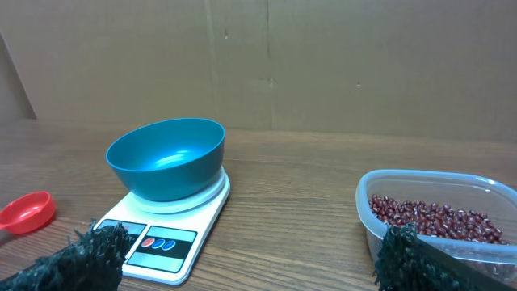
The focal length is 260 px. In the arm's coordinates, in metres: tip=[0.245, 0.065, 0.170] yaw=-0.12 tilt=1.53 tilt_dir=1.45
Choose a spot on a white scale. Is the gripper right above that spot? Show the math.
White scale: at (171, 225)
Going straight down, the gripper lands: below the image
Error right in the image ≈ -0.121 m
Error up in the image ≈ 0.185 m
Image right, in the arm's axes = (cos(yaw), sin(yaw)) = (cos(-0.12), sin(-0.12)) = (0.993, -0.120)
Image up, in the arm's axes = (-sin(yaw), cos(yaw)) = (0.120, 0.993)
Move = error right · image right + error up · image up = -0.121 · (0.993, -0.120) + 0.185 · (0.120, 0.993) = (-0.098, 0.198) m
Goal = tip + move = (0.245, 0.065) + (-0.098, 0.198) = (0.147, 0.263) m
Length of the move = √((-0.098)² + 0.198²) = 0.221 m
Lined up (within 0.02 m)? 0.221 ≥ 0.02, so no
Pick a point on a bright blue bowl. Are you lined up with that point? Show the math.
Bright blue bowl: at (164, 158)
Going straight down, the gripper lands: below the image
Error right in the image ≈ -0.170 m
Error up in the image ≈ 0.321 m
Image right, in the arm's axes = (cos(yaw), sin(yaw)) = (cos(-0.12), sin(-0.12)) = (0.993, -0.120)
Image up, in the arm's axes = (-sin(yaw), cos(yaw)) = (0.120, 0.993)
Move = error right · image right + error up · image up = -0.170 · (0.993, -0.120) + 0.321 · (0.120, 0.993) = (-0.130, 0.339) m
Goal = tip + move = (0.245, 0.065) + (-0.130, 0.339) = (0.115, 0.404) m
Length of the move = √((-0.130)² + 0.339²) = 0.363 m
Lined up (within 0.02 m)? 0.363 ≥ 0.02, so no
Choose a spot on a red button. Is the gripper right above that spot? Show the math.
Red button: at (149, 241)
Going straight down, the gripper lands: below the image
Error right in the image ≈ -0.142 m
Error up in the image ≈ 0.161 m
Image right, in the arm's axes = (cos(yaw), sin(yaw)) = (cos(-0.12), sin(-0.12)) = (0.993, -0.120)
Image up, in the arm's axes = (-sin(yaw), cos(yaw)) = (0.120, 0.993)
Move = error right · image right + error up · image up = -0.142 · (0.993, -0.120) + 0.161 · (0.120, 0.993) = (-0.122, 0.177) m
Goal = tip + move = (0.245, 0.065) + (-0.122, 0.177) = (0.123, 0.242) m
Length of the move = √((-0.122)² + 0.177²) = 0.215 m
Lined up (within 0.02 m)? 0.215 ≥ 0.02, so no
